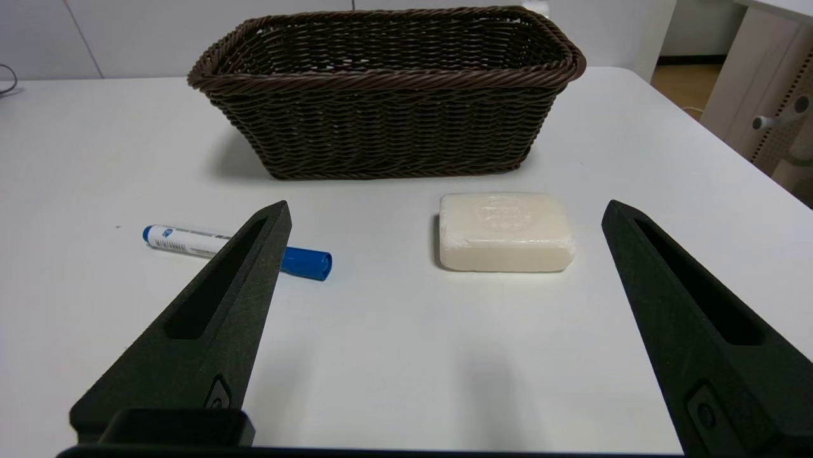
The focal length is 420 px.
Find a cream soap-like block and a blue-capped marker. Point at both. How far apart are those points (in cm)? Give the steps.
Cream soap-like block: pixel (506, 232), depth ≈ 26.6 cm
Blue-capped marker: pixel (199, 243), depth ≈ 29.0 cm
Difference in the image plane ≈ 21.0 cm
Depth difference = 29.0 - 26.6 = 2.4 cm
Total distance = √(difference in the image plane² + depth difference²) = √(21.0² + 2.4²) = 21.1 cm
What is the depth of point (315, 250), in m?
0.30
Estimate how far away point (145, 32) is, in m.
0.60
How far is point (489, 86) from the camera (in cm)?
28.5
